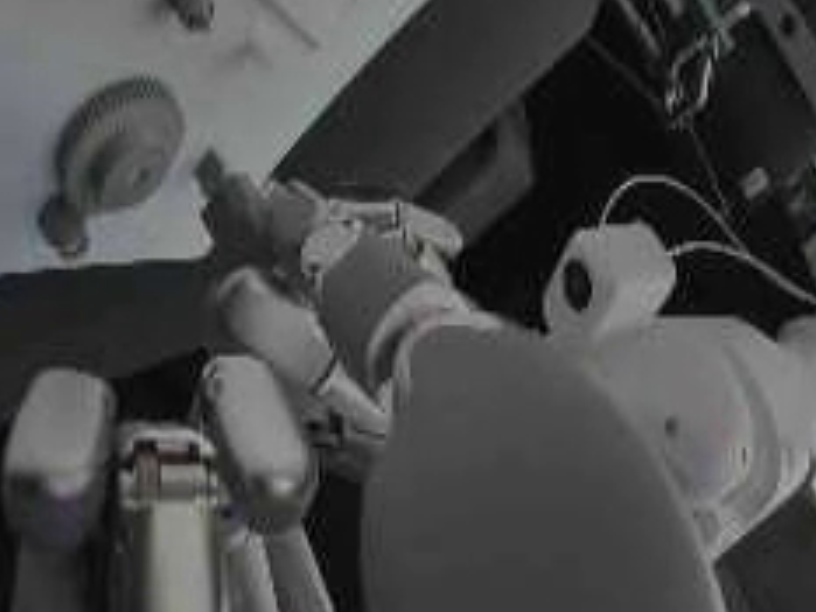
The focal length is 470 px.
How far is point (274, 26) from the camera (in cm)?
20.0
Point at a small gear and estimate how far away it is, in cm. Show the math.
Location: (138, 134)
Endpoints: (78, 226), (152, 79)
Size in pixels = sqrt((152 - 78)**2 + (226 - 79)**2) = 165 px
True size ~ 6.5 cm
Distance = focal length * true size / size in pixels = 470 * 6.5 / 165 = 18.5 cm
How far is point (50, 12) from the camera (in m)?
0.116
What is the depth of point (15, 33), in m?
0.112
